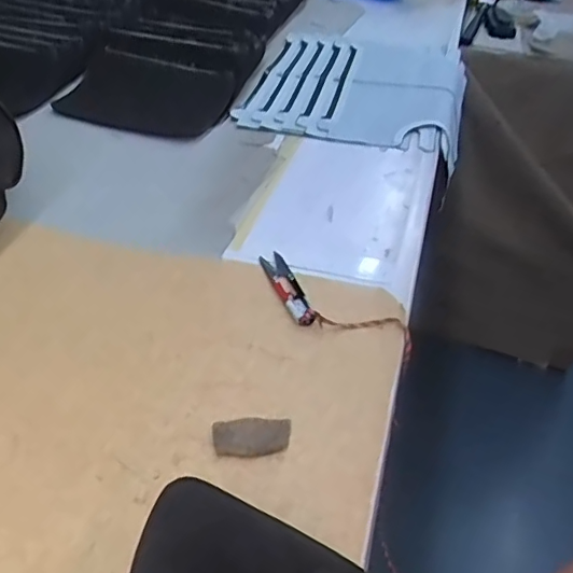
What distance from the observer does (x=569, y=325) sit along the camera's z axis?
5.118 ft

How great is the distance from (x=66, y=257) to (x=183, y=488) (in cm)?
34.4

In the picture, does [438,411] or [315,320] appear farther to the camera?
[438,411]

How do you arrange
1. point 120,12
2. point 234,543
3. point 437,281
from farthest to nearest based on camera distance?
point 437,281 → point 120,12 → point 234,543

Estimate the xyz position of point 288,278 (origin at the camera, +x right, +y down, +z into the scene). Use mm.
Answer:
(2, -8, 566)

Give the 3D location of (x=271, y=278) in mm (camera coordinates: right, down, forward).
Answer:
(-14, -8, 566)

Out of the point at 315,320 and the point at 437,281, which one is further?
the point at 437,281

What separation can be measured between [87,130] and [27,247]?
22.5 cm

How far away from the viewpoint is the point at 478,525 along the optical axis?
171.4 centimetres

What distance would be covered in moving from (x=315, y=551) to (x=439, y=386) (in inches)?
50.59

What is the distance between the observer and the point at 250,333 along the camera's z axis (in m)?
0.509

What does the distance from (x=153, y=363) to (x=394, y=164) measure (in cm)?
38.7

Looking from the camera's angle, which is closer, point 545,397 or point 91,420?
point 91,420

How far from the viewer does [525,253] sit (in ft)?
4.331

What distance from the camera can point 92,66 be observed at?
0.871m

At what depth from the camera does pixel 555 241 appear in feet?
4.238

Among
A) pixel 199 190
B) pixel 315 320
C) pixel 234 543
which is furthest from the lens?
pixel 199 190

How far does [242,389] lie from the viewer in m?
0.463

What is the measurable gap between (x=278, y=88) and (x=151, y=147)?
235 mm

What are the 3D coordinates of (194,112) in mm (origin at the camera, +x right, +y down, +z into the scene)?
(-129, -244, 847)

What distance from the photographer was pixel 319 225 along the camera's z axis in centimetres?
63.7

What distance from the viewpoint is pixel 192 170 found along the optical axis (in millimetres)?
729

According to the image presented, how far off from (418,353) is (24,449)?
119.7 centimetres
